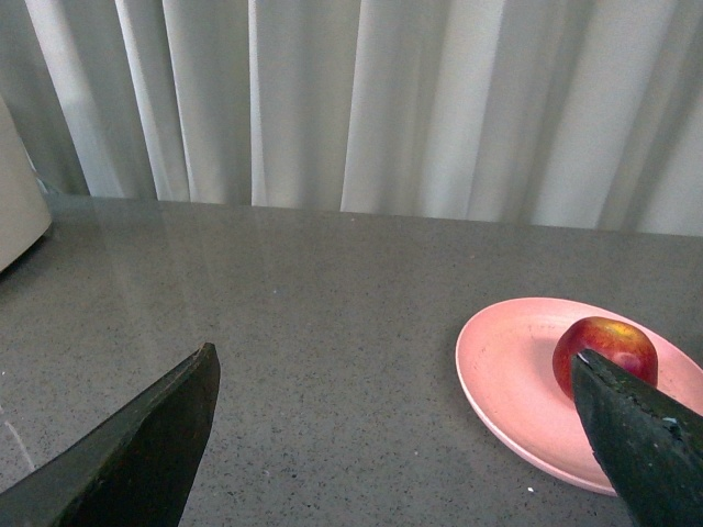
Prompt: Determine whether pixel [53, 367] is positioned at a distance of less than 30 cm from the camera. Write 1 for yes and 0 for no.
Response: 0

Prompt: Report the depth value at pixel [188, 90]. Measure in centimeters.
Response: 64.0 cm

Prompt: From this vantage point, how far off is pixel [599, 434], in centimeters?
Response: 8.9 cm

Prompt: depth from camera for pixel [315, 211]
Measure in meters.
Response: 0.760 m

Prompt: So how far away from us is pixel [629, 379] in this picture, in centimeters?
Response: 8.5 cm

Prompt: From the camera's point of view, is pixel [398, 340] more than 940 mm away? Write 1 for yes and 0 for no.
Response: 0

